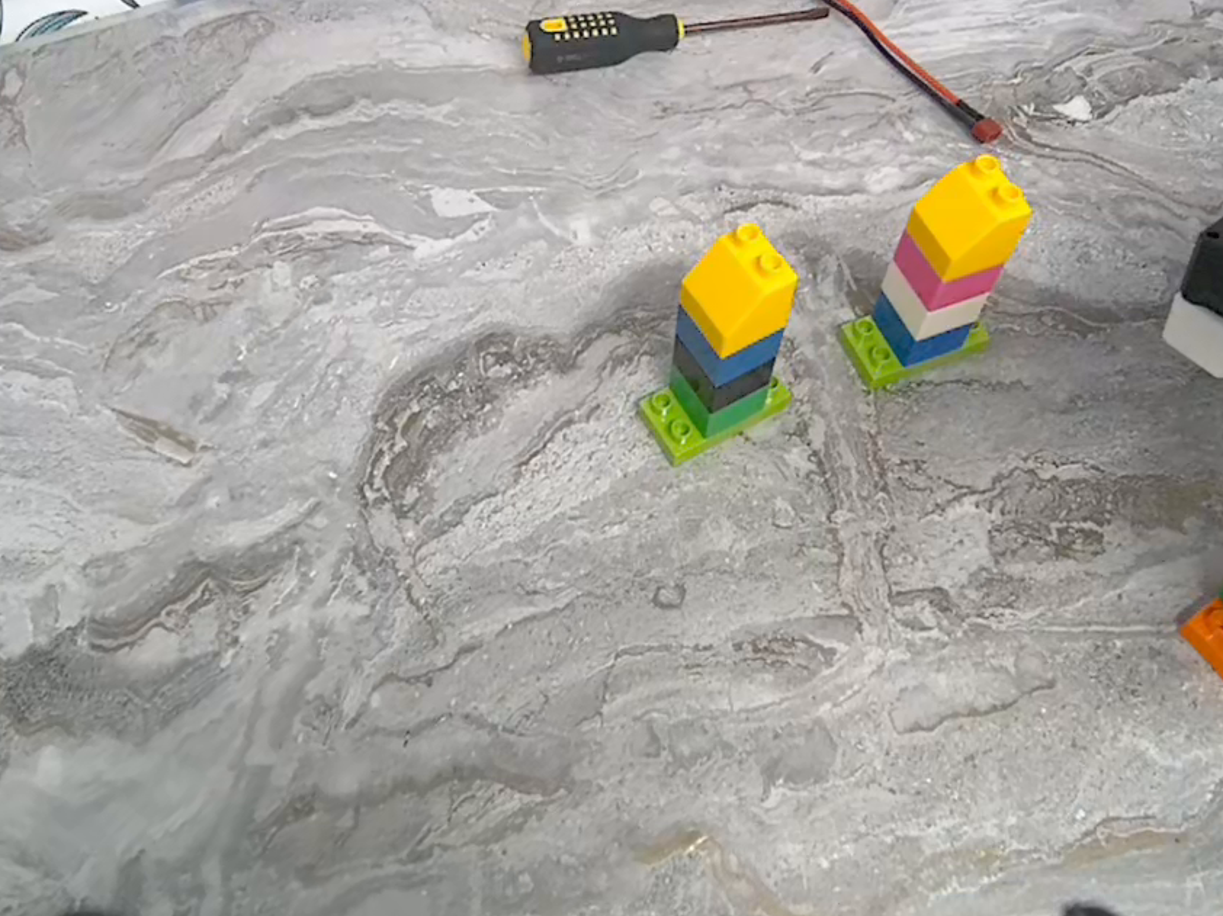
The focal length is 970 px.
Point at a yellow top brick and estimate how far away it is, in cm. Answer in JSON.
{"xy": [972, 219], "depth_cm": 39.6}
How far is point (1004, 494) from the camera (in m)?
0.432
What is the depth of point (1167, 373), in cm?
46.5
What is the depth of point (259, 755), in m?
0.373
